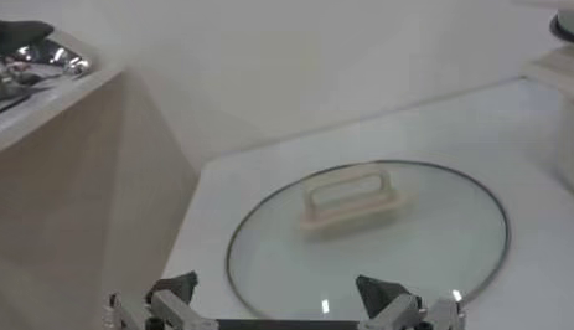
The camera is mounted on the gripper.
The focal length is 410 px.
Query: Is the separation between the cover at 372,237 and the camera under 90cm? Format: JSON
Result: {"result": true}
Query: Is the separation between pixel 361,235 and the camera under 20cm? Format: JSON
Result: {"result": false}
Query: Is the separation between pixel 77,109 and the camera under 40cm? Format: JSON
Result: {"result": false}
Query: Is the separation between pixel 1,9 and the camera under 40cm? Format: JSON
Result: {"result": false}
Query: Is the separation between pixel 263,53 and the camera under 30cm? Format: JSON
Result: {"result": false}
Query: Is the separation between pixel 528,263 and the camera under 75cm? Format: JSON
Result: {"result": true}
